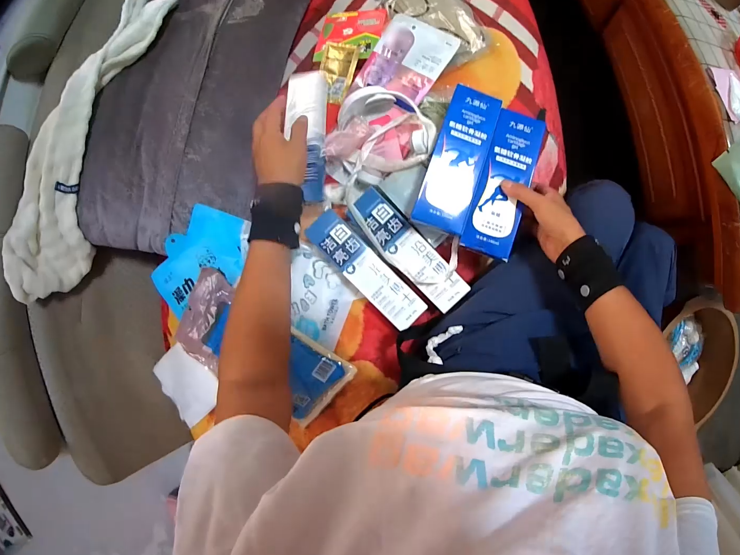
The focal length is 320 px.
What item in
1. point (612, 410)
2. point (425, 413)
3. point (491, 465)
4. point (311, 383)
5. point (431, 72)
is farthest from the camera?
point (311, 383)

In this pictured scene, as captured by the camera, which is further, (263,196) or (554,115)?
(554,115)

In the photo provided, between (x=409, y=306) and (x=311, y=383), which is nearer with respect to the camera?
(x=409, y=306)

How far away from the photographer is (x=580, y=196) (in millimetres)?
342

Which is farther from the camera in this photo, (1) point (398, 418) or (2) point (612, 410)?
(2) point (612, 410)

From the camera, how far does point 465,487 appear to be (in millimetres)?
150

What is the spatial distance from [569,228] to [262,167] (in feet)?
1.064

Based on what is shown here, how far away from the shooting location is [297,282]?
0.452 meters

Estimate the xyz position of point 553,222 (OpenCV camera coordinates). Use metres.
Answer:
(0.191, -0.060, 0.299)

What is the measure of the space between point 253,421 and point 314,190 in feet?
0.918

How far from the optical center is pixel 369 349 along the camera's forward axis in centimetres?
46.2

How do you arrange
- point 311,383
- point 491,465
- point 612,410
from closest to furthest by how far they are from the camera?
point 491,465 → point 612,410 → point 311,383

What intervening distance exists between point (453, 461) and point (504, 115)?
0.375 metres

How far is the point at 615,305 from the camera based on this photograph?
0.235 metres

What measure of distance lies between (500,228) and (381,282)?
0.526 ft

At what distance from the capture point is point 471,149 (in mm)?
343

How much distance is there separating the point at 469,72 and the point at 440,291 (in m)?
0.306

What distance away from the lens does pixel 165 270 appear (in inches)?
16.54

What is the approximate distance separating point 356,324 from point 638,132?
0.729 m

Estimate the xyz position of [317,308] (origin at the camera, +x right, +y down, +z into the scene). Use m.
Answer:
(-0.076, 0.044, 0.459)

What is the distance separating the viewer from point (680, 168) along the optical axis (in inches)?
14.74

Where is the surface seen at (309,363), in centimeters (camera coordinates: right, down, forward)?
(-9.2, 12.7, 46.6)

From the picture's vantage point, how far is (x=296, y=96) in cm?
37.8
